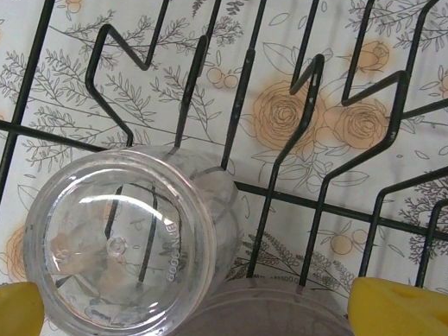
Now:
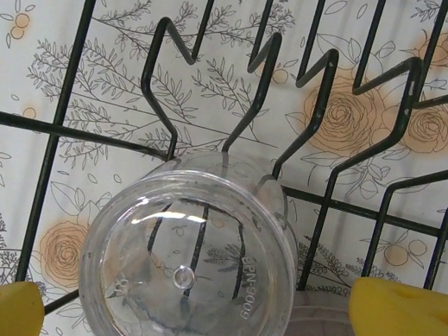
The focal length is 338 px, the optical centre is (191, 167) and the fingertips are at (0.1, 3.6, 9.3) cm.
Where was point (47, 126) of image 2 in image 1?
[1, 124]
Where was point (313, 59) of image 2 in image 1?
[260, 65]
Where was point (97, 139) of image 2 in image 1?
[59, 140]
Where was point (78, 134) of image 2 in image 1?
[39, 134]
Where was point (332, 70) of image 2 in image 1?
[249, 65]
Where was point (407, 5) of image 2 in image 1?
[342, 17]
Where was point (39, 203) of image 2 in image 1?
out of view
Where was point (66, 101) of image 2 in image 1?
[24, 101]
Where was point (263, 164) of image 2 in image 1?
[217, 162]
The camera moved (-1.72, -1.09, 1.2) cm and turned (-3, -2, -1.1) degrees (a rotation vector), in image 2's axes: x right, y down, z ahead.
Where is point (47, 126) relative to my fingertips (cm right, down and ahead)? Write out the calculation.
In image 1: (1, 124)
Lens distortion: small
Corrected for the turn = (1, 124) rotated by (3, 2, 1.1) degrees = (16, 103)
Disparity in x = 16 - 47 = -31 px
Pixels from centre = 16 - 191 = -175 px
Depth = (focal length · move right - pixels from centre · move ahead) / disparity = (338 · (-1.72) - (-175) · 1.2) / (-31) = (-581.36 - (-210)) / (-31) = -371.36 / (-31) = 12.0 cm
Right of the camera = (x - centre x) · depth / focal length = (47 - 191) · 12.0 / 338 = -5.1 cm
Down from the camera = (y - centre y) · depth / focal length = (126 - 167) · 12.0 / 338 = -1.5 cm
From the fingertips = (right, down, depth) - fingertips = (-5.1, -1.5, 12.0) - (0.1, 3.6, 9.3) = (-5.2, -5.1, 2.7) cm
Would closing now pinch that exact spot? no
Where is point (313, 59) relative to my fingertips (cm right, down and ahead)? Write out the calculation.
In image 1: (260, 65)
Lens distortion: small
Corrected for the turn = (260, 65) rotated by (3, 2, 1.1) degrees = (276, 46)
Disparity in x = 276 - 313 = -37 px
Pixels from centre = 276 - 191 = 85 px
Depth = (focal length · move right - pixels from centre · move ahead) / disparity = (338 · (-1.72) - 85 · 1.2) / (-37) = (-581.36 - 102) / (-37) = -683.36 / (-37) = 18.5 cm
Right of the camera = (x - centre x) · depth / focal length = (313 - 191) · 18.5 / 338 = 6.7 cm
Down from the camera = (y - centre y) · depth / focal length = (59 - 167) · 18.5 / 338 = -5.9 cm
From the fingertips = (right, down, depth) - fingertips = (6.7, -5.9, 18.5) - (0.1, 3.6, 9.3) = (6.6, -9.5, 9.2) cm
Would closing now pinch that exact spot? no
